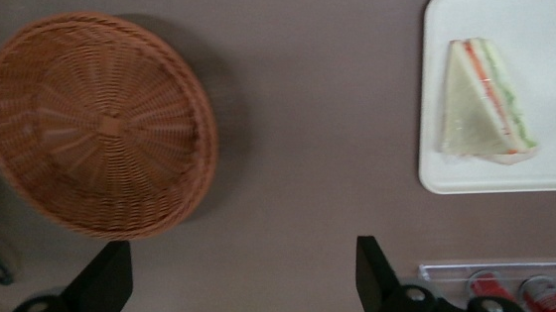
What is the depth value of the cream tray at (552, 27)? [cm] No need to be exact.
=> 45 cm
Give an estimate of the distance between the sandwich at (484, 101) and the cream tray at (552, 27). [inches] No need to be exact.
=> 5 in
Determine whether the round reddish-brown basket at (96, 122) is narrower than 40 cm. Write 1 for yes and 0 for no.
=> 1
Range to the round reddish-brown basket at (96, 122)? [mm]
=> 503 mm
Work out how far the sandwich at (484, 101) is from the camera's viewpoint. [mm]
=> 476 mm
